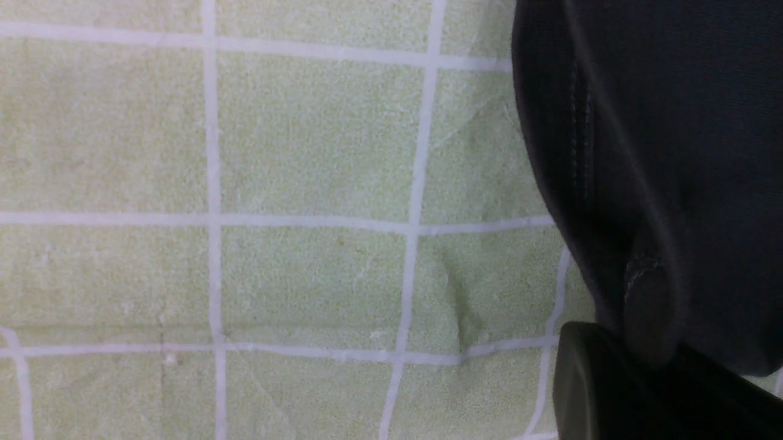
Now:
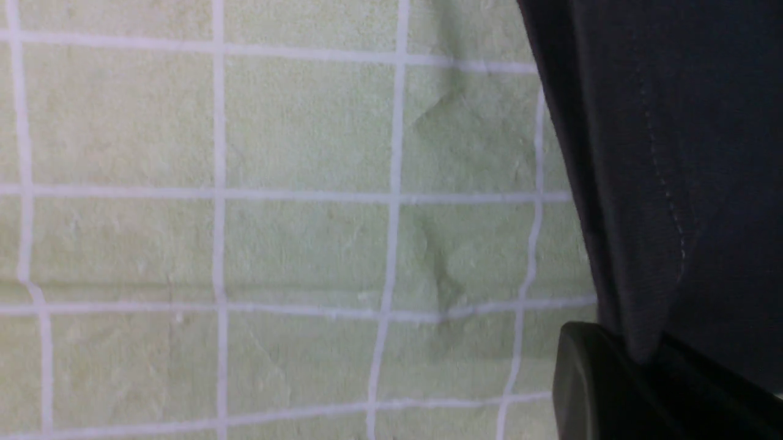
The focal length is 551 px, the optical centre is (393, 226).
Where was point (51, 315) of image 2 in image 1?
[28, 359]
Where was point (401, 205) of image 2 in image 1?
[420, 234]
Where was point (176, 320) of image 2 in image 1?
[169, 362]
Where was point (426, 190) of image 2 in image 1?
[454, 216]
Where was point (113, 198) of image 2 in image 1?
[89, 228]
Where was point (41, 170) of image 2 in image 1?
[1, 196]
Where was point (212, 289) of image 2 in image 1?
[208, 329]
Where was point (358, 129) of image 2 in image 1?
[379, 148]
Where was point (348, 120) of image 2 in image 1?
[368, 137]
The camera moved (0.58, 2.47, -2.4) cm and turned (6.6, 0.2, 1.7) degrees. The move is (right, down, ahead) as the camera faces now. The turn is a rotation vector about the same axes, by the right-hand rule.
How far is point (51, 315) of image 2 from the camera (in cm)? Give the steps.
Match in image 1: (28, 359)
Lens distortion: small
Without the rotation = (28, 359) rotated by (-6.6, -0.2, -1.7) degrees = (17, 440)
Shift in y = 440 - 315 = 125 px
Pixels from centre = 440 - 226 = 214 px
Depth = (focal length × move down - pixels from centre × move ahead) / shift = (551 × 2.47 - 214 × (-2.4)) / 125 = (1360.97 - (-513.6)) / 125 = 1874.57 / 125 = 15.0 cm
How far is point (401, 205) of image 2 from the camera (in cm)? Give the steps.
Match in image 1: (420, 234)
Lens distortion: small
Without the rotation = (420, 234) rotated by (-6.6, -0.2, -1.7) degrees = (419, 297)
Shift in y = 297 - 205 = 92 px
Pixels from centre = 297 - 226 = 71 px
Depth = (focal length × move down - pixels from centre × move ahead) / shift = (551 × 2.47 - 71 × (-2.4)) / 92 = (1360.97 - (-170.4)) / 92 = 1531.37 / 92 = 16.6 cm
